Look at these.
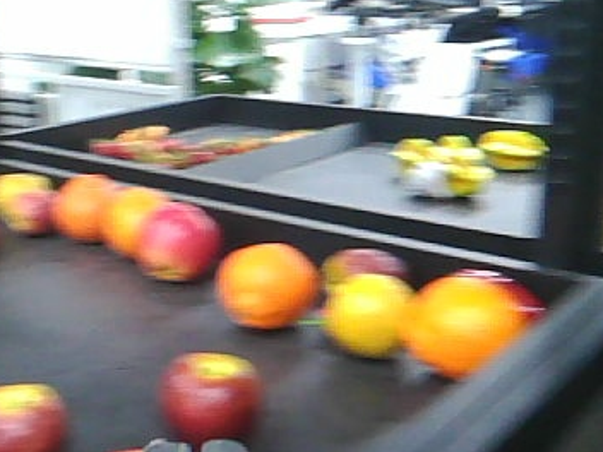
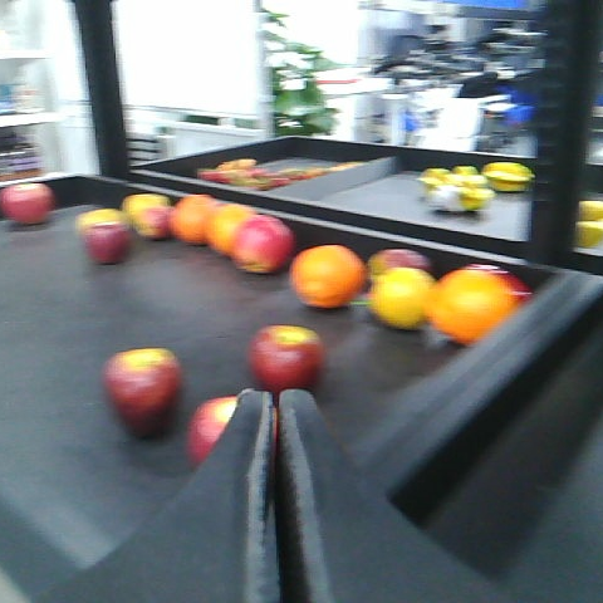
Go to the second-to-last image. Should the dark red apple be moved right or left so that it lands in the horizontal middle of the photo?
right

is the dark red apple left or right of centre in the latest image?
left

